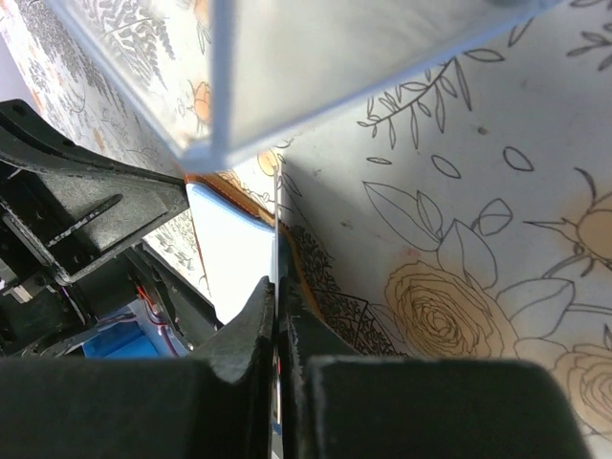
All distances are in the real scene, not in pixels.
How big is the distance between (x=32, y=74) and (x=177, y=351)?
0.368m

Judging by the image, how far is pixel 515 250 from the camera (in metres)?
0.088

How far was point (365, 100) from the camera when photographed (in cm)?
10.0

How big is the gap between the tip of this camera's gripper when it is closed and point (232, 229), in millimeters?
44

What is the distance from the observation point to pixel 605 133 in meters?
0.067

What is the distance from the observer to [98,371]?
0.107ft

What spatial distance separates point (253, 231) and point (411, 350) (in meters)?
0.076

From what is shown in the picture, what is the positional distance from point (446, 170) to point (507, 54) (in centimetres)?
2.6

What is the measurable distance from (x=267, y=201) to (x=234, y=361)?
0.093 meters

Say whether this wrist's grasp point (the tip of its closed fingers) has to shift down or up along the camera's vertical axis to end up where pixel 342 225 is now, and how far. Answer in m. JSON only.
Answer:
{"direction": "up", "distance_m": 0.021}

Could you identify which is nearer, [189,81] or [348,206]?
[348,206]

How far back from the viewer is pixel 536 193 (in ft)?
0.260

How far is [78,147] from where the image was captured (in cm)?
22.3

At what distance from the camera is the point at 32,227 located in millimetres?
204

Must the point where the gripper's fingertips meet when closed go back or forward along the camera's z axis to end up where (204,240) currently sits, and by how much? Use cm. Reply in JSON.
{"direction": "forward", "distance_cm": 6.1}

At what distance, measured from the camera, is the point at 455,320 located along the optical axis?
0.366 feet

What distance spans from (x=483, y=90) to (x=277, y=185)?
84 millimetres

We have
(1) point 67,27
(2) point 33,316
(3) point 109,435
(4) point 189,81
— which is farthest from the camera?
(2) point 33,316

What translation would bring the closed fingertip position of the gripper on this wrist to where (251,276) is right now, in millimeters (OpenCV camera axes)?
(-15, 2, 43)

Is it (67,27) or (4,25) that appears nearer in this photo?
(67,27)

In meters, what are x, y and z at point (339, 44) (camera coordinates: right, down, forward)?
(0.008, -0.043, 0.098)

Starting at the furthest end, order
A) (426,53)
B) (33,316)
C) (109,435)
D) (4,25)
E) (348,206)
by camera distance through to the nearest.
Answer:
(4,25)
(33,316)
(348,206)
(426,53)
(109,435)

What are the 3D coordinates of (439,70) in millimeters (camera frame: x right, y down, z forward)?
(26, -31, 82)

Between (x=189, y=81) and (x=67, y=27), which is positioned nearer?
(x=189, y=81)

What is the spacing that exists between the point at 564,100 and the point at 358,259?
7.5cm

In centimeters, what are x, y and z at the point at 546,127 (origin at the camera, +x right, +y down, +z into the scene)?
(4.1, -1.7, 7.3)

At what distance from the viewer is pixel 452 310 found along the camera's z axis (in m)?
0.111
